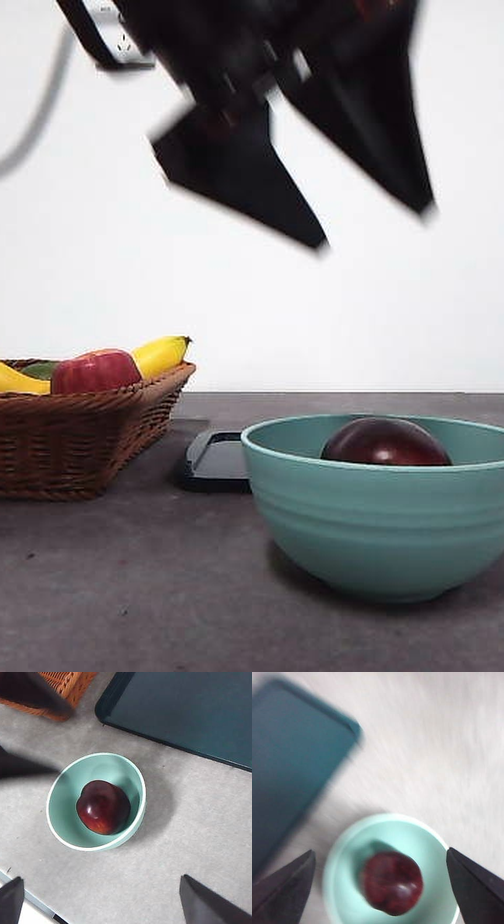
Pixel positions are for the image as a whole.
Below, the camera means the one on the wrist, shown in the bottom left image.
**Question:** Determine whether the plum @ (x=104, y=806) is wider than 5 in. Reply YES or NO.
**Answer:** NO

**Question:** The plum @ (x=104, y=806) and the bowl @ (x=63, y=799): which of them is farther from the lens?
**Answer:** The bowl

